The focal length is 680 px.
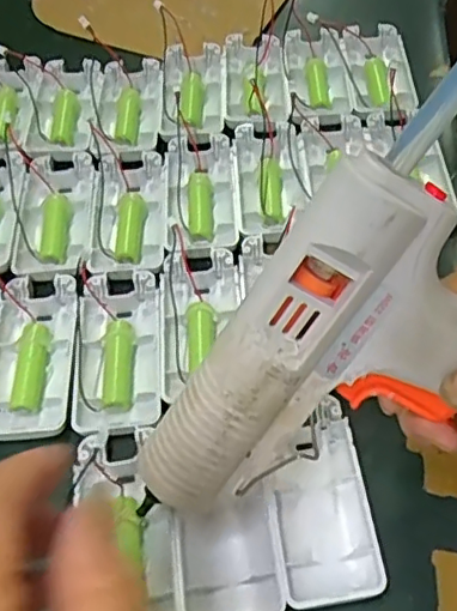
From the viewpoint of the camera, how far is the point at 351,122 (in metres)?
0.443

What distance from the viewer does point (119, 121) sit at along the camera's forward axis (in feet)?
1.509

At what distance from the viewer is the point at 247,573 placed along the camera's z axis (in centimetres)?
31.5

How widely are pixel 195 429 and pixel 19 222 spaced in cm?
21.0

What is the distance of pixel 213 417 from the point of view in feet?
0.908

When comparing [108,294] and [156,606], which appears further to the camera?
[108,294]

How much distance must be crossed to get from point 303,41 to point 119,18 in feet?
0.502

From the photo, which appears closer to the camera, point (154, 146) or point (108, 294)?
point (108, 294)

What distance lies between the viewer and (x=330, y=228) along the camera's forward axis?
0.237m

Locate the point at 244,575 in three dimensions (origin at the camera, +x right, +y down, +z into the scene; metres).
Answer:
(0.008, 0.121, 0.315)

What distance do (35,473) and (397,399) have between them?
0.153 m

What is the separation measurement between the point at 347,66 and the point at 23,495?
0.379 metres

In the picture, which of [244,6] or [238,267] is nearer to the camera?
[238,267]

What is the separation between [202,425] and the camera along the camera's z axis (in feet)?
0.918

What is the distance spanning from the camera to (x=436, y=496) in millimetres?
332

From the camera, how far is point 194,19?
1.705 feet

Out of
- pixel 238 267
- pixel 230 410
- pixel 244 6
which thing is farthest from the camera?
pixel 244 6

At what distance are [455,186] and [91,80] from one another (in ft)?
0.859

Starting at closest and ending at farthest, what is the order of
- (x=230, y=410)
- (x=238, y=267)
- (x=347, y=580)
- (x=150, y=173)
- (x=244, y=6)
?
(x=230, y=410)
(x=347, y=580)
(x=238, y=267)
(x=150, y=173)
(x=244, y=6)

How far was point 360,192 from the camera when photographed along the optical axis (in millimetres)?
229

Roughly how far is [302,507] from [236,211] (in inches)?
6.84

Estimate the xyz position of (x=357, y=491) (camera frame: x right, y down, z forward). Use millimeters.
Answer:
(62, 88, 327)

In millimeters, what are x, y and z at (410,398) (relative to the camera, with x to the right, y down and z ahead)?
(77, 39, 286)
